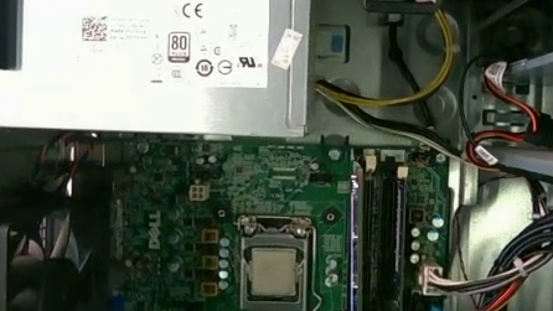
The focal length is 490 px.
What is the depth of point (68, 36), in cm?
19.4
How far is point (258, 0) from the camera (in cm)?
19.3
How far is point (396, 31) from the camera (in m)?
0.344
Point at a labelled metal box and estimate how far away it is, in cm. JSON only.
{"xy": [150, 32], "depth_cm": 19.4}
